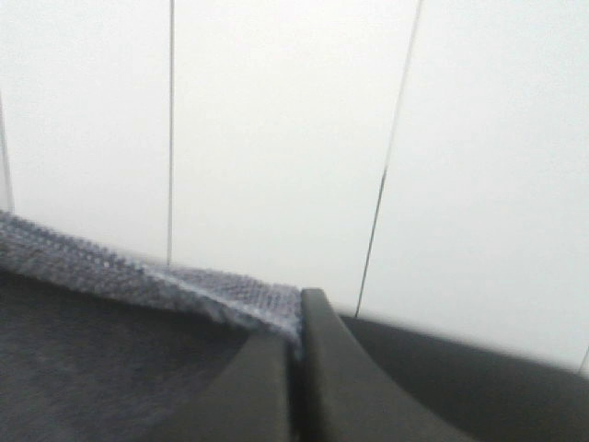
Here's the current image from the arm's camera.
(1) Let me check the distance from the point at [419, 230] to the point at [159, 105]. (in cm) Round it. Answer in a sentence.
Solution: The point at [159, 105] lies at a distance from the point at [419, 230] of about 58 cm.
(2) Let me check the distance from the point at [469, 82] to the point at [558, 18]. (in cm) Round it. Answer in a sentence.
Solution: The point at [558, 18] lies at a distance from the point at [469, 82] of about 15 cm.
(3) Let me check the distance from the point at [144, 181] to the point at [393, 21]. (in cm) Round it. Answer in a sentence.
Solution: The point at [393, 21] lies at a distance from the point at [144, 181] of about 60 cm.
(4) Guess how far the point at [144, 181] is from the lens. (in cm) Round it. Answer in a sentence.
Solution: Relative to the camera, the point at [144, 181] sits at a depth of 101 cm.
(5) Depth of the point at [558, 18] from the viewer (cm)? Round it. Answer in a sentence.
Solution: In camera coordinates, the point at [558, 18] has a depth of 72 cm.
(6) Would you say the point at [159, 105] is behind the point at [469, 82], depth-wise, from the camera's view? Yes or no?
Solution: Yes
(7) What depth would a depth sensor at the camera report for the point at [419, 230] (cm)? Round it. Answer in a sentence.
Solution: The estimated depth of the point at [419, 230] from the camera is 89 cm.
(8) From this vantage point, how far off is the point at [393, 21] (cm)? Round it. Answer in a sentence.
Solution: In camera coordinates, the point at [393, 21] has a depth of 78 cm.
